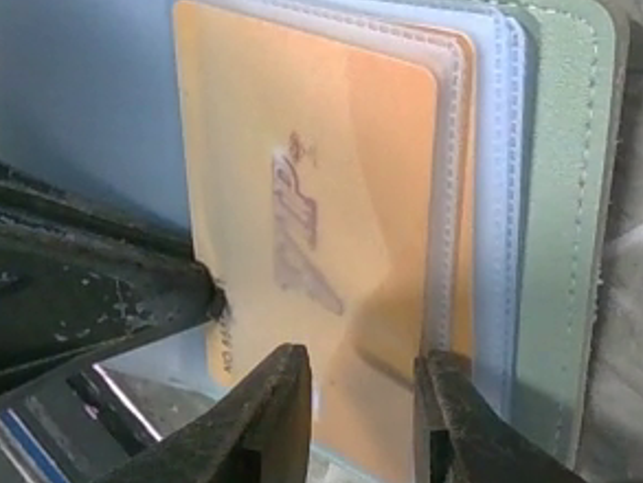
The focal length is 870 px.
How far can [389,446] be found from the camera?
6.83 inches

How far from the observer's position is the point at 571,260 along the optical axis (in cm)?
13.4

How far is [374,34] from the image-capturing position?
14.4cm

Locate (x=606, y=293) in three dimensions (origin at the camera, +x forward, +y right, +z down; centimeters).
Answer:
(13.0, 4.4, 0.8)

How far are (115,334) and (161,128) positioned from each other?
0.047 m

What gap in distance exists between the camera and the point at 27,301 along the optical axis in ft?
0.553

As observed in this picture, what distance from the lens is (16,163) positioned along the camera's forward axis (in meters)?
0.230

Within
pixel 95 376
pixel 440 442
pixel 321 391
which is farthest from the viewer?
pixel 95 376

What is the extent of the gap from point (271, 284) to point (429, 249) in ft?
0.132

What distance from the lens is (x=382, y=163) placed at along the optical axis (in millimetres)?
151

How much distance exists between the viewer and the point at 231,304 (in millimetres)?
182

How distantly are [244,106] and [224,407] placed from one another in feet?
0.237

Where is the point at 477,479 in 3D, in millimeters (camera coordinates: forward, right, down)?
(85, 16, 24)

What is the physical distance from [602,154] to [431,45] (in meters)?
0.034

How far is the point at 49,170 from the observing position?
22.4 centimetres

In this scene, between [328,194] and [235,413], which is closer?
[235,413]

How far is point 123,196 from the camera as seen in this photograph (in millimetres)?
208

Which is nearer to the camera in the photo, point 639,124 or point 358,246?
point 639,124

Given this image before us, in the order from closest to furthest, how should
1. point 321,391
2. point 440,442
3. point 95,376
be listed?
point 440,442
point 321,391
point 95,376

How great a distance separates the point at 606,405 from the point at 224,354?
0.279ft

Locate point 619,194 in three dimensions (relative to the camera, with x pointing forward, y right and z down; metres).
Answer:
(0.123, 0.044, -0.007)

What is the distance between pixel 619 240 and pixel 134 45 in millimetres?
113

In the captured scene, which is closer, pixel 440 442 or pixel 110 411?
pixel 440 442
